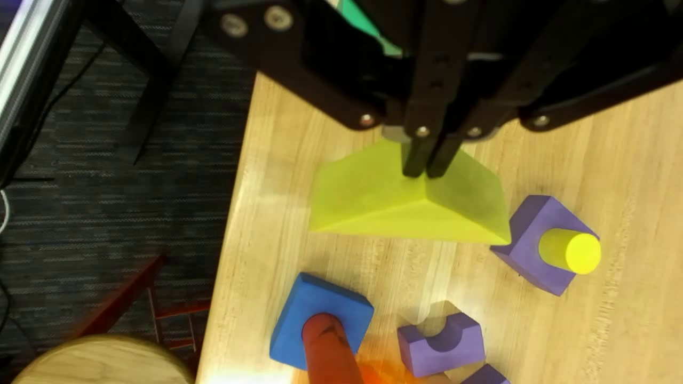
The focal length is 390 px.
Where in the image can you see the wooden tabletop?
(613, 159)

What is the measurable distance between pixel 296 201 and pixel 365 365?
6.85 inches

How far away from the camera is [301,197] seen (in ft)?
1.201

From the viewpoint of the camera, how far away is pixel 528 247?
0.373 m

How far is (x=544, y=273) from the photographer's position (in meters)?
0.375

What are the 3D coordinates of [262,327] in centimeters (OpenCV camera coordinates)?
(-7.5, 12.5, 36.6)

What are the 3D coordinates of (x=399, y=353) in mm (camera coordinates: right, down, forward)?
(57, 159, 390)

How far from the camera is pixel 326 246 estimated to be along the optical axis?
1.222ft

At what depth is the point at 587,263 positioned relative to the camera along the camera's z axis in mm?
341

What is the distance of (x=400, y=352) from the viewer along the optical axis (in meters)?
0.388

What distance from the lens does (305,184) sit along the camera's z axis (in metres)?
0.365

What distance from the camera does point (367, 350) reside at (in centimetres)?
38.3
